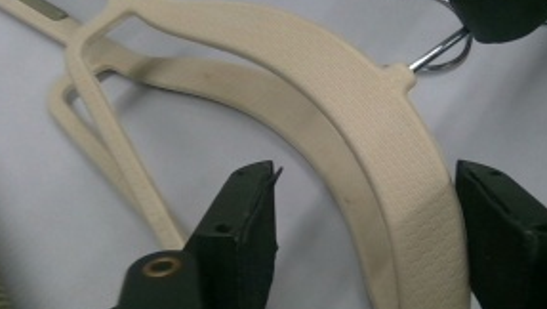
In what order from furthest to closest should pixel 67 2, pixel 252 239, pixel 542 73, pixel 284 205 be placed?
1. pixel 67 2
2. pixel 542 73
3. pixel 284 205
4. pixel 252 239

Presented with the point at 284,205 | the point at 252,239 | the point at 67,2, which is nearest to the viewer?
the point at 252,239

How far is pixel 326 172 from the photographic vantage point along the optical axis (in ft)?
0.46

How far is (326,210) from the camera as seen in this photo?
0.449ft

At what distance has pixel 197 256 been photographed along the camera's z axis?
0.07m

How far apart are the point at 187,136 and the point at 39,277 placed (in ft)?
0.20

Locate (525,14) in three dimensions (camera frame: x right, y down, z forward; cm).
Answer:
(5.8, -3.3, 9.1)

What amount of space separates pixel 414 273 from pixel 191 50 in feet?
0.40

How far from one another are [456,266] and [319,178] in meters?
0.07

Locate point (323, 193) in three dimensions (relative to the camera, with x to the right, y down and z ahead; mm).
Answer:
(17, 13, 139)

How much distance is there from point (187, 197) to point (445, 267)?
3.50 inches

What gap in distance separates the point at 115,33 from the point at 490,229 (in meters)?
0.16

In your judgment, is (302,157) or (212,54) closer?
(302,157)

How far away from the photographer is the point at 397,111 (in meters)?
0.10

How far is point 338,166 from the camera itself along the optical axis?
141 mm

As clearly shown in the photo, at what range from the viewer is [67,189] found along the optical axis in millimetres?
144

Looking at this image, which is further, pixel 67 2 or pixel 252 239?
pixel 67 2

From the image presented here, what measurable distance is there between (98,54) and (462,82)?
0.14m

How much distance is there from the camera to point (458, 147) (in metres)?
0.14

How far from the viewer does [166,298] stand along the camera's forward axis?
6.2 cm

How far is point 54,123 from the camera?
6.11 inches

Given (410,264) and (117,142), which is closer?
(410,264)

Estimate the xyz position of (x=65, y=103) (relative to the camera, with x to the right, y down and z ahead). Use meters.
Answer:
(-0.073, -0.018, 0.157)
